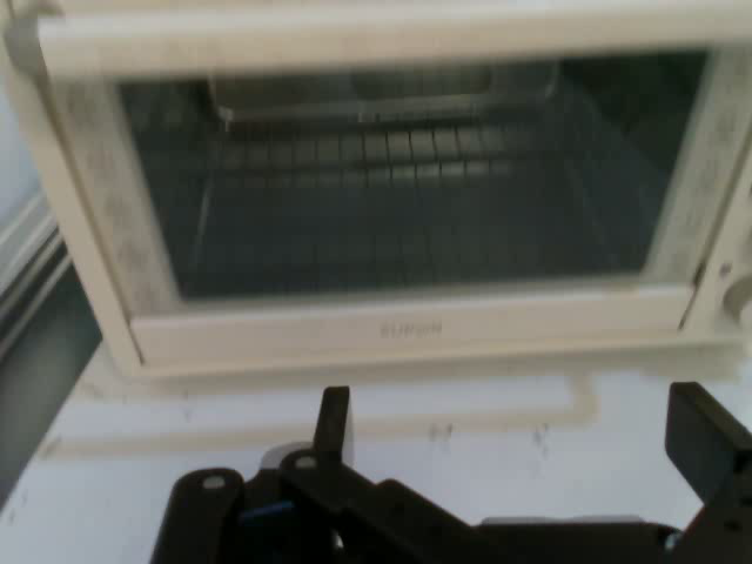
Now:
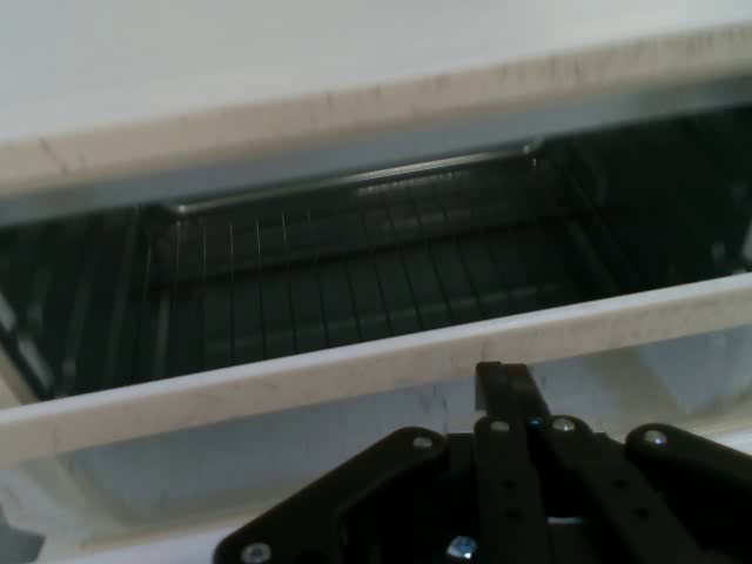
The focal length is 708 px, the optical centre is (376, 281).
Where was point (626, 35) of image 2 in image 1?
out of view
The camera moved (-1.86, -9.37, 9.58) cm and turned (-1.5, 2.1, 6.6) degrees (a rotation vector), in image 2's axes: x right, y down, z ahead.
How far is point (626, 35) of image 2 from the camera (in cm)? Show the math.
Same point in image 1: out of view, so can't triangulate
Estimated depth ≈ 25.9 cm
